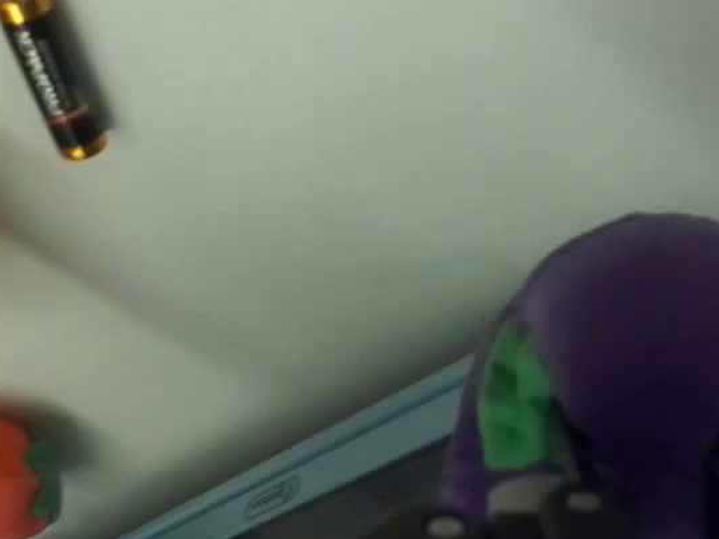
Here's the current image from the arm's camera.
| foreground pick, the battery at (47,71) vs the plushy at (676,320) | the plushy |
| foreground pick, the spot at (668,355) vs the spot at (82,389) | the spot at (668,355) |
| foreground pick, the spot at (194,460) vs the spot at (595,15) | the spot at (595,15) |
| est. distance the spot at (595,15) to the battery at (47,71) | 14.4 cm |
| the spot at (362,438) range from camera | 32.2 cm |
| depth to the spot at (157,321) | 34.7 cm |
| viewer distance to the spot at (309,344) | 34.4 cm |
